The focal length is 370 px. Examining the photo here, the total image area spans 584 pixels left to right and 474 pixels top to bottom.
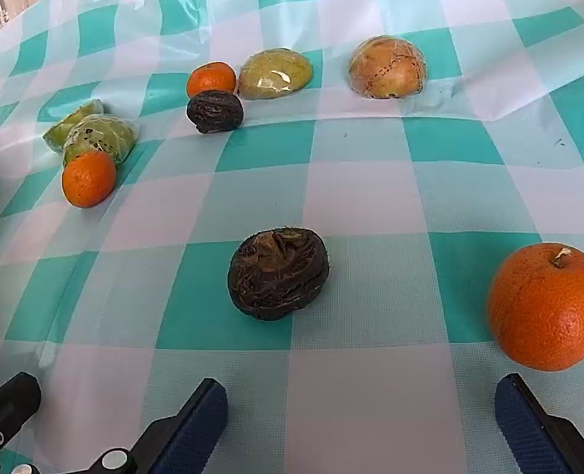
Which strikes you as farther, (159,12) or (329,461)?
(159,12)

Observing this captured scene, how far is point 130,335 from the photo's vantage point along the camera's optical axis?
0.145 metres

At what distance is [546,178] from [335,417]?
0.176 metres

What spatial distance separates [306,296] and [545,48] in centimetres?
24.0

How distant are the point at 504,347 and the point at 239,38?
34.5cm

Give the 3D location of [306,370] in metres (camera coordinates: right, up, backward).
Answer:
(0.004, -0.046, -0.122)

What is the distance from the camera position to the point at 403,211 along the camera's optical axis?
0.170m

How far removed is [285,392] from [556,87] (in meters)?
0.240

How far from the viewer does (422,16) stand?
0.888 ft

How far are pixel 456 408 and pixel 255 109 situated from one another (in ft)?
0.801

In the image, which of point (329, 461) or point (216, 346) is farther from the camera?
point (216, 346)

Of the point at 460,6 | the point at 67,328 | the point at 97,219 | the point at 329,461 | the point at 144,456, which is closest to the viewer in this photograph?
the point at 144,456

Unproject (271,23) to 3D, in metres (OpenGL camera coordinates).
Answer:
(-0.028, 0.205, -0.314)

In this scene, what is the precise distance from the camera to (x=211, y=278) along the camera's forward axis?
0.159 meters

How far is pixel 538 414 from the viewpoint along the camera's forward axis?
70 millimetres

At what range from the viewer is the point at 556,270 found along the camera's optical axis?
92 mm

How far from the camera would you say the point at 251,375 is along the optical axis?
0.408ft

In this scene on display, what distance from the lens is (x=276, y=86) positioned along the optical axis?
0.278m

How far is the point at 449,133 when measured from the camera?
0.216 metres

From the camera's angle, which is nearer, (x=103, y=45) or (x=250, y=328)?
(x=250, y=328)

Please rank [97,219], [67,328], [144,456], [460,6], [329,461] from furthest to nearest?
[460,6] → [97,219] → [67,328] → [329,461] → [144,456]

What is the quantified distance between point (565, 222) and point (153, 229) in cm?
21.5

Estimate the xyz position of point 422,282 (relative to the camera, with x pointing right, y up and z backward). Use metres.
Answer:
(0.052, -0.018, -0.139)
